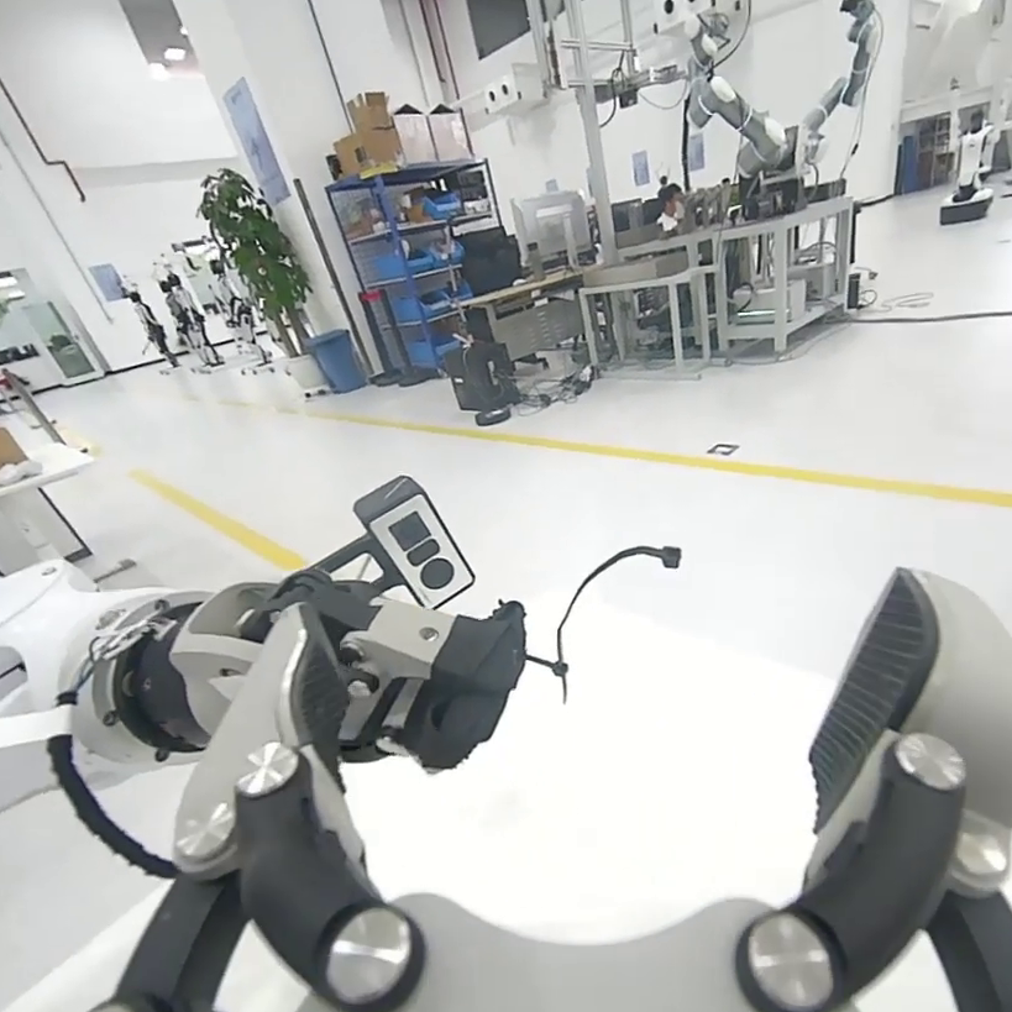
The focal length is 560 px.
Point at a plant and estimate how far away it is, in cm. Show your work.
Position in the image: (237, 214)
Edge pixels: (239, 274), (290, 241)
Size in the image = sqrt((290 - 239)**2 + (274 - 241)**2) = 61 px
True size ~ 50.8 cm
Depth = focal length * true size / size in the image = 560 * 50.8 / 61 = 466.4 cm
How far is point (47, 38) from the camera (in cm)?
461.4
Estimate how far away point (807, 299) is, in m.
3.856
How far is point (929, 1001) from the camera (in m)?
0.286
